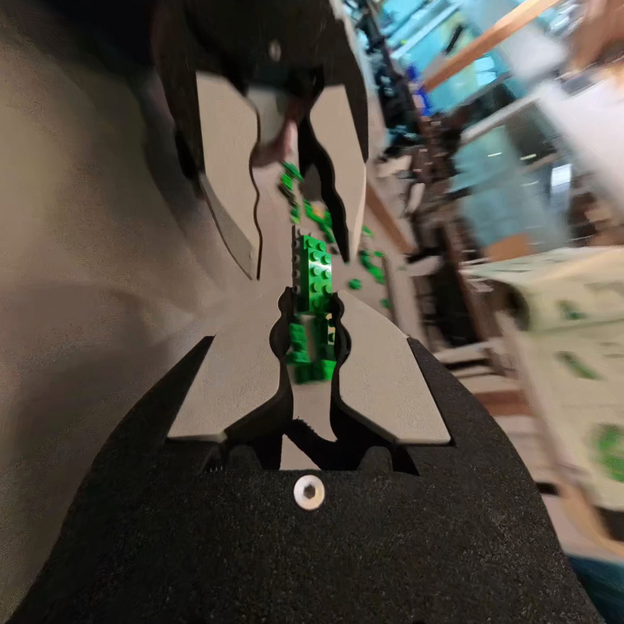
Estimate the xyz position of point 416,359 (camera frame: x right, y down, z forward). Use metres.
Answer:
(0.034, 0.015, 0.084)

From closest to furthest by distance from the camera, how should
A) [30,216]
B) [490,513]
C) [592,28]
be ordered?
[490,513], [30,216], [592,28]

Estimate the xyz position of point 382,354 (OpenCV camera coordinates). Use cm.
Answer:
(2.3, 1.4, 8.6)

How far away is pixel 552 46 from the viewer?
410.9 centimetres

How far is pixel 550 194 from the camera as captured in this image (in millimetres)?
3820

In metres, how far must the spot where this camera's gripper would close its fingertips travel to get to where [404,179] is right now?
0.67

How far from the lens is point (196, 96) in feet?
0.38

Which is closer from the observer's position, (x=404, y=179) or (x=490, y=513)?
(x=490, y=513)

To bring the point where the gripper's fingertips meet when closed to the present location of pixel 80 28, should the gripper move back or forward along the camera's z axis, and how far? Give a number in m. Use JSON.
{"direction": "forward", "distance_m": 0.020}

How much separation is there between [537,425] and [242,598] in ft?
1.34

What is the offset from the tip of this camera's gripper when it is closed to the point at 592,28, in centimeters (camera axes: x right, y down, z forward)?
(371.5, -373.5, 331.8)

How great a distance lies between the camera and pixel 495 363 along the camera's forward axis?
1.50 metres

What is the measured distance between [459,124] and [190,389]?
404.5 cm

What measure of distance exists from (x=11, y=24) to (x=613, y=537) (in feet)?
1.94

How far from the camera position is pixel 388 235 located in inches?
25.48

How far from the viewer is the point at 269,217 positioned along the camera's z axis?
0.27 meters

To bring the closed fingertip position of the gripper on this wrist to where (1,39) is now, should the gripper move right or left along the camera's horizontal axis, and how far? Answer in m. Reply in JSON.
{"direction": "left", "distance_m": 0.152}

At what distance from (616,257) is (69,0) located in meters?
0.60

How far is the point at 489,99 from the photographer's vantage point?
15.830 feet

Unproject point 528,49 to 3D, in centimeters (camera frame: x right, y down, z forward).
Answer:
(354.2, -429.1, 428.0)

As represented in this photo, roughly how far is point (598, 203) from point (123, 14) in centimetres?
518.7

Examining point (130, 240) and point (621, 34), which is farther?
point (621, 34)

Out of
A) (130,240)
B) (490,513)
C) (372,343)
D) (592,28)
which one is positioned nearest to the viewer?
(490,513)

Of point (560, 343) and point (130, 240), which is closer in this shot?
point (130, 240)

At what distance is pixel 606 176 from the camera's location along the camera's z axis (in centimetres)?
326.6

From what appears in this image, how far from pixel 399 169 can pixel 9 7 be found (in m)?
0.61

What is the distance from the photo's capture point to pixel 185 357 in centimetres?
8.4
